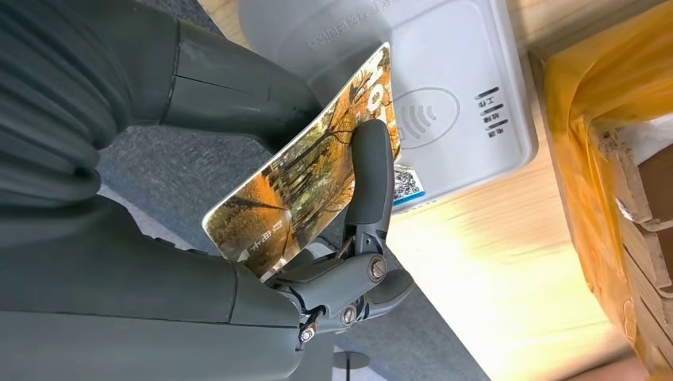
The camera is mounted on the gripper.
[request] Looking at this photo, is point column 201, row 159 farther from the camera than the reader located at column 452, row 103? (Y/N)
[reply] Y.
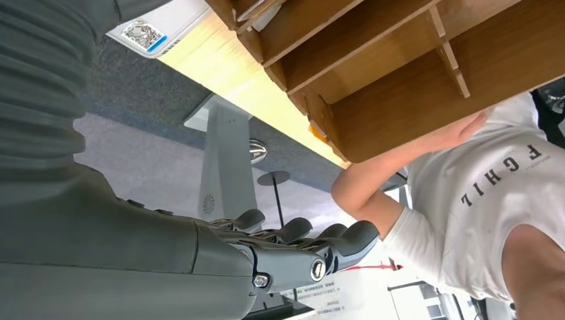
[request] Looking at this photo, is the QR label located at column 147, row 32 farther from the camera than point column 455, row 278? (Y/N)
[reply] N.
